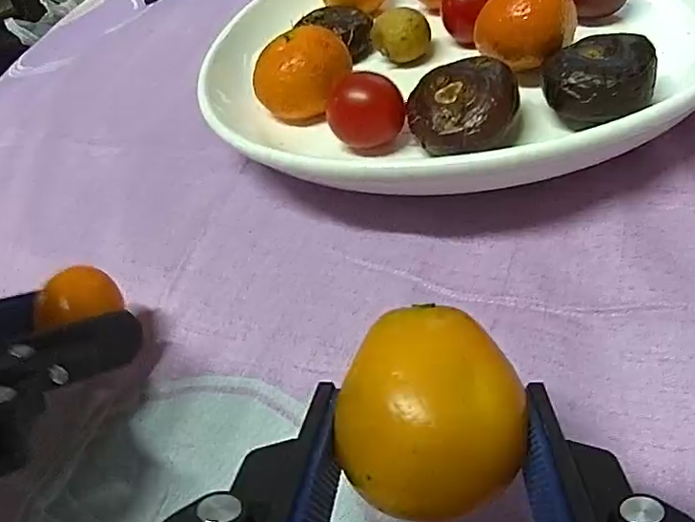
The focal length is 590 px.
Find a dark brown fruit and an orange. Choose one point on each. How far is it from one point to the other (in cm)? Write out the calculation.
Dark brown fruit: at (463, 106), depth ~ 19.6 cm
Orange: at (431, 399), depth ~ 10.0 cm
Gap across the image ~ 7.6 cm
Depth gap = 19.6 - 10.0 = 9.6 cm
Total distance = sqrt(gap across the image**2 + depth gap**2) = sqrt(7.6**2 + 9.6**2) = 12.2 cm
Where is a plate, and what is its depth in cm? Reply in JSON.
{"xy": [691, 3], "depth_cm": 24.0}
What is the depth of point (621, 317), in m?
0.162
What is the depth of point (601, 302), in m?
0.167
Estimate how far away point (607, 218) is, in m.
0.186
